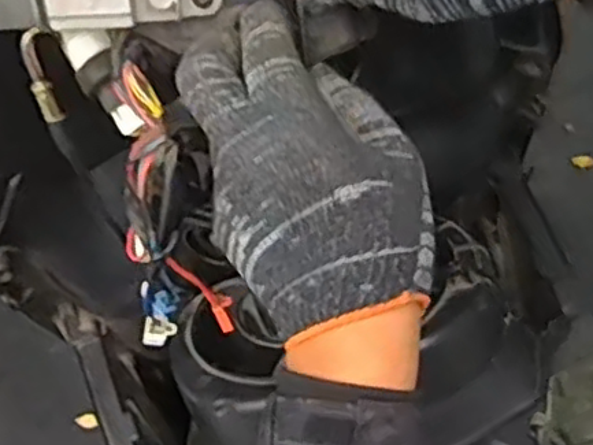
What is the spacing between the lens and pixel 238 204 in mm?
357

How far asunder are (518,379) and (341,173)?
9.26 inches

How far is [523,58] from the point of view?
54.3 centimetres

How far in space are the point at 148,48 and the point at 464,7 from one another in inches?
6.25

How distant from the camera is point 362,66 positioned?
18.37 inches

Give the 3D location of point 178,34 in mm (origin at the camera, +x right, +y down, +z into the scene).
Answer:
(-56, -91, 409)

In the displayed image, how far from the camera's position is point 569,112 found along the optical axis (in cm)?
126.8

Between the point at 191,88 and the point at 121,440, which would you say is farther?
the point at 121,440

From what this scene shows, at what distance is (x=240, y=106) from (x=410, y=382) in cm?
13.9

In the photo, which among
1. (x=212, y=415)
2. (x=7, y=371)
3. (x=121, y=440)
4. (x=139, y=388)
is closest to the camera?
(x=212, y=415)

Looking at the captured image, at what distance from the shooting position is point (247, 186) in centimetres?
34.9

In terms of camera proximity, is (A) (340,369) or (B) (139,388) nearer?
(A) (340,369)

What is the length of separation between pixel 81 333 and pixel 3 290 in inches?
2.89

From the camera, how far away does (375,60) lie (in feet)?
1.537

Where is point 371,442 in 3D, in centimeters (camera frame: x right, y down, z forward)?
(3.1, 9.0, 32.8)

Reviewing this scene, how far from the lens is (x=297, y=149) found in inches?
13.17

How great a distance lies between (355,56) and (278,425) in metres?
0.218

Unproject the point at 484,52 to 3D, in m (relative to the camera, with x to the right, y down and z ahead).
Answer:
(0.119, -0.107, 0.513)

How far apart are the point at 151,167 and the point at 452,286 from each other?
0.671 ft

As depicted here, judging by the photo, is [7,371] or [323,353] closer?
[323,353]

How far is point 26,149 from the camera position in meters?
0.534

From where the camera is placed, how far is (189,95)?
36.4 centimetres

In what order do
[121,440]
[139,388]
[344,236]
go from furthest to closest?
[139,388] → [121,440] → [344,236]
